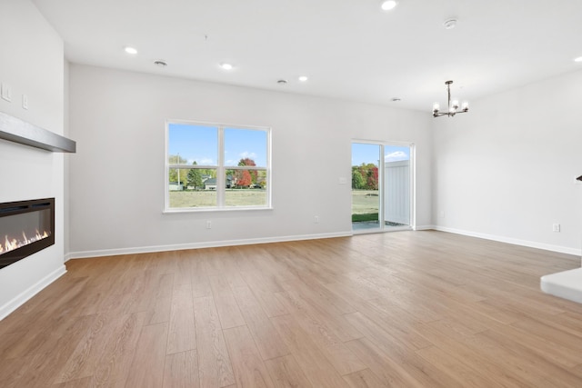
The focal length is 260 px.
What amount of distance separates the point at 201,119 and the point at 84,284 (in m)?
2.91

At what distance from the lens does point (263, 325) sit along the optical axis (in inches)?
80.0

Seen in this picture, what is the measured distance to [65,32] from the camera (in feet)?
10.1

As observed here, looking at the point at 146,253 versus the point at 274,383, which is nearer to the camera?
the point at 274,383

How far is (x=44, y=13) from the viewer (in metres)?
2.74

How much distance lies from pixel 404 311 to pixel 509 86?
194 inches

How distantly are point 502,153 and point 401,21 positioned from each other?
3.79 metres

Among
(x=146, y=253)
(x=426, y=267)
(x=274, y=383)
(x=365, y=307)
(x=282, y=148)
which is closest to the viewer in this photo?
(x=274, y=383)

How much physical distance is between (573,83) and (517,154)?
4.17ft

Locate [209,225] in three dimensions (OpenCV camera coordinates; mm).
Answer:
(-1416, 554, 4598)

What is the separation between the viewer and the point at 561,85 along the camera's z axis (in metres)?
4.28

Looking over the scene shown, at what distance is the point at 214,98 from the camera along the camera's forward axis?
4621mm

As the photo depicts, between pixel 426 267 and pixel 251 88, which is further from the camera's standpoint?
pixel 251 88

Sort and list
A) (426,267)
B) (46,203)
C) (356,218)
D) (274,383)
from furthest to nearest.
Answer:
(356,218)
(426,267)
(46,203)
(274,383)

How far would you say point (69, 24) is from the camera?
2.95m

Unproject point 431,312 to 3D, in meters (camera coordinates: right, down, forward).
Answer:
(1.20, 1.01, 2.25)

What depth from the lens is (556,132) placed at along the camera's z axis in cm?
436

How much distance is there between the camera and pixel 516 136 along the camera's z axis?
4879 mm

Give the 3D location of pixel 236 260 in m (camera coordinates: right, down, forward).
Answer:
(-0.78, 0.96, 3.81)

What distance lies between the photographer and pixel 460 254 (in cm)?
414

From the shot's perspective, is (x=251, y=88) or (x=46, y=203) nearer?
(x=46, y=203)

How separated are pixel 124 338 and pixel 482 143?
258 inches

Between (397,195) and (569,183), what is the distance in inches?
118
